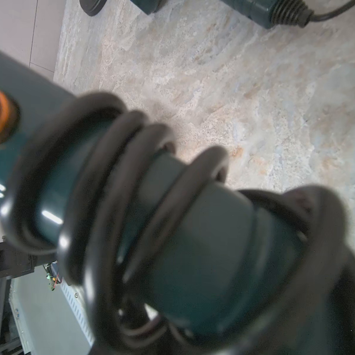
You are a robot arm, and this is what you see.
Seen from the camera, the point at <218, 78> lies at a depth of 262 mm.
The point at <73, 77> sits 474 mm from the camera.
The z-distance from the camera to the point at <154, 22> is 323 mm.
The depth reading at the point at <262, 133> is 232 mm.
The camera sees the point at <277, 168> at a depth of 223 mm.
